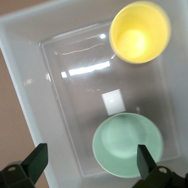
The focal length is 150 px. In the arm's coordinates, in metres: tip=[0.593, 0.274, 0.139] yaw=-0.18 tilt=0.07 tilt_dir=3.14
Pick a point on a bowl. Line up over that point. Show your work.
Bowl: at (128, 144)
Going straight down, the gripper lands at: (102, 119)
Gap right in the picture ≈ 0.052 m
Gap up in the picture ≈ -0.052 m
Picture right, in the arm's axes = (cos(yaw), sin(yaw)) = (cos(-0.18), sin(-0.18)) = (0.984, -0.179)
Picture up, in the arm's axes = (-sin(yaw), cos(yaw)) = (0.179, 0.984)
Move = gap right × picture right + gap up × picture up = 0.052 × (0.984, -0.179) + (-0.052) × (0.179, 0.984) = (0.042, -0.060) m
Goal = tip + move = (0.593, 0.274) + (0.042, -0.060) = (0.635, 0.214) m
Length of the move = √(0.042² + (-0.060)²) = 0.073 m
Lined up before the move (within 0.02 m)? 0.073 ≥ 0.02, so no
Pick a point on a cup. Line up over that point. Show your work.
Cup: at (140, 32)
Going straight down, the gripper lands at: (102, 119)
Gap right in the picture ≈ 0.073 m
Gap up in the picture ≈ 0.163 m
Picture right, in the arm's axes = (cos(yaw), sin(yaw)) = (cos(-0.18), sin(-0.18)) = (0.984, -0.179)
Picture up, in the arm's axes = (-sin(yaw), cos(yaw)) = (0.179, 0.984)
Move = gap right × picture right + gap up × picture up = 0.073 × (0.984, -0.179) + 0.163 × (0.179, 0.984) = (0.101, 0.147) m
Goal = tip + move = (0.593, 0.274) + (0.101, 0.147) = (0.694, 0.421) m
Length of the move = √(0.101² + 0.147²) = 0.178 m
Lined up before the move (within 0.02 m)? 0.178 ≥ 0.02, so no
